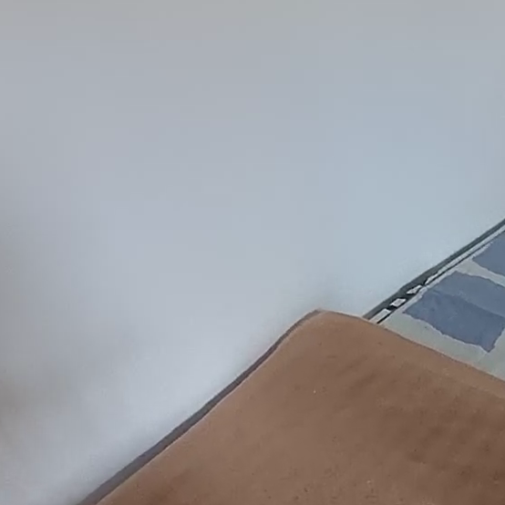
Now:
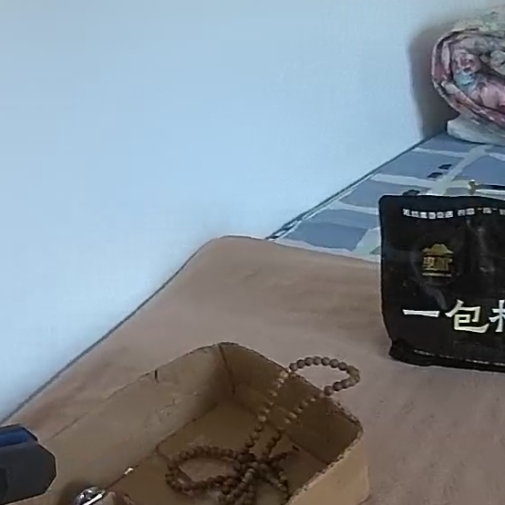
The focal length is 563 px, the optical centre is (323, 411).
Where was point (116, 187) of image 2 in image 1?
[187, 249]
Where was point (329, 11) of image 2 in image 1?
[483, 17]
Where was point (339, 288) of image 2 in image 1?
[477, 434]
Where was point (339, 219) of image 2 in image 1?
[474, 295]
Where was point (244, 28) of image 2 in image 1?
[379, 30]
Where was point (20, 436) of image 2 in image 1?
moved
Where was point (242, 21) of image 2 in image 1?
[376, 20]
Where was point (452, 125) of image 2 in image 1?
out of view
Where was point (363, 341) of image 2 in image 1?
out of view
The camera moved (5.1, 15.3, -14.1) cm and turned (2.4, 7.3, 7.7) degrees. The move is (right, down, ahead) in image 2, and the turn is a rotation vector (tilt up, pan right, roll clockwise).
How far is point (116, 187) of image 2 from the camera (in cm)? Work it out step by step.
Same point in image 1: (187, 249)
Lens distortion: too large to triangulate
Estimated depth ≈ 54.8 cm
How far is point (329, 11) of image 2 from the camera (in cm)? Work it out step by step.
Same point in image 1: (483, 17)
Lens distortion: too large to triangulate
Estimated depth ≈ 72.6 cm
